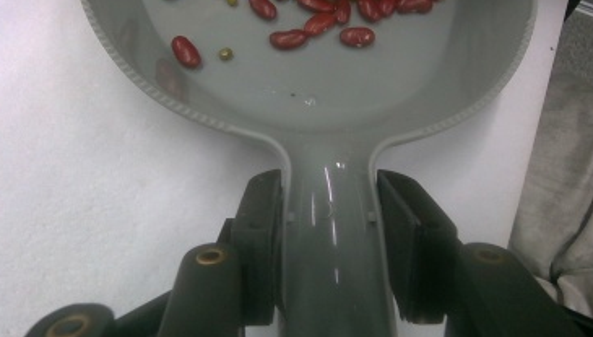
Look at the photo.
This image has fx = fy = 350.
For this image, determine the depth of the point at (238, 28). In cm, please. 16.1 centimetres
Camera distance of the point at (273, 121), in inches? 5.5 inches
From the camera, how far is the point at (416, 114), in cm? 13.1 centimetres
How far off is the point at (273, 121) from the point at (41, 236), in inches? 3.6 inches
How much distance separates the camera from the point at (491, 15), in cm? 15.3 centimetres
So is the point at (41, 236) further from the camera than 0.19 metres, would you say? no
